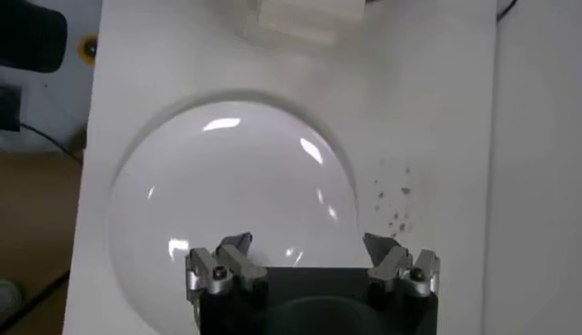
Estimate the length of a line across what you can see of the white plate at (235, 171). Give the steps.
Physical span ~ 30.6 cm
Opposite edges: (110, 253), (341, 164)
Span in the image = sqrt((341 - 110)**2 + (253 - 164)**2) = 248 px
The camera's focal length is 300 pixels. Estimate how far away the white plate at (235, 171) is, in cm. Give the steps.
Distance from the camera = focal length * physical span / span in the image = 300 * 30.6 / 248 = 37.0 cm
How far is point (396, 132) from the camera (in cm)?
45.5
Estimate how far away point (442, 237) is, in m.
0.47
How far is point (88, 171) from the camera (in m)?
0.37
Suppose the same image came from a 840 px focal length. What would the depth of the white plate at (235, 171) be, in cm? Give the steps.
Distance from the camera = focal length * physical span / span in the image = 840 * 30.6 / 248 = 103.6 cm
